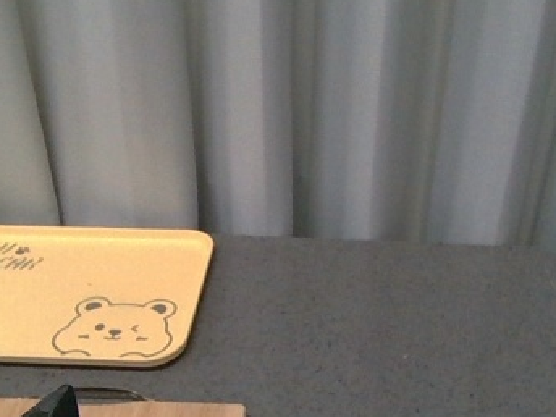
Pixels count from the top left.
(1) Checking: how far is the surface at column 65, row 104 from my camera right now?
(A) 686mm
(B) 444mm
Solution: (A)
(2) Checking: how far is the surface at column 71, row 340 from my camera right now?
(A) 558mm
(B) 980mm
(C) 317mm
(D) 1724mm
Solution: (A)
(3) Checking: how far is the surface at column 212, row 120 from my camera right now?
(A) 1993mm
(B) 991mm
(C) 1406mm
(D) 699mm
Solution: (D)
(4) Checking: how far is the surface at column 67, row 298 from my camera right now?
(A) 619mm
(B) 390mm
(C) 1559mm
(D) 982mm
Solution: (A)
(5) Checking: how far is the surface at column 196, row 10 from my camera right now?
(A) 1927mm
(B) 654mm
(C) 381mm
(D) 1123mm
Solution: (B)
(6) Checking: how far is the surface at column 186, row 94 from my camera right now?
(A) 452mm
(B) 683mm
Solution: (B)
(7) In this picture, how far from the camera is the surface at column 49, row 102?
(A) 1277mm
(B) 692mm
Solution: (B)
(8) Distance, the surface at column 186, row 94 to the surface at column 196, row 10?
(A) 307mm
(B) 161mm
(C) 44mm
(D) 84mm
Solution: (D)
